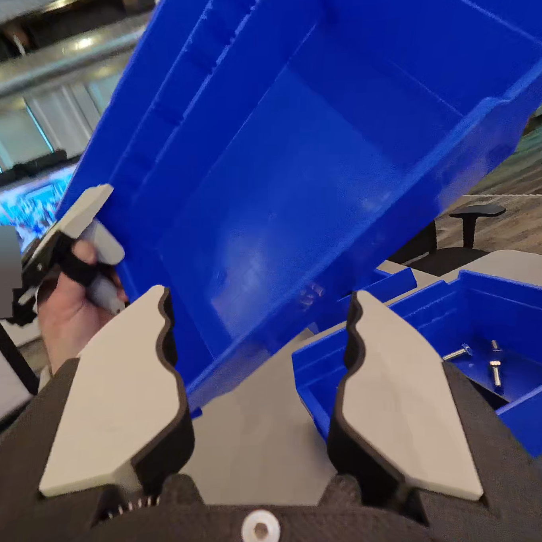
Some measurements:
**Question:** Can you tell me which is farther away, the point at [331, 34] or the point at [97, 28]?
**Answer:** the point at [97, 28]

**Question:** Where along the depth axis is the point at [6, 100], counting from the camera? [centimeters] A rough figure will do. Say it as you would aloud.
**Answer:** three hundred sixty-eight centimetres

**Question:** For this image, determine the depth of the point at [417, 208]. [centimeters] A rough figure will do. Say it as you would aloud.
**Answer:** fifteen centimetres

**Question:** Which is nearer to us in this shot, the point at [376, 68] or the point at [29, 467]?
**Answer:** the point at [29, 467]

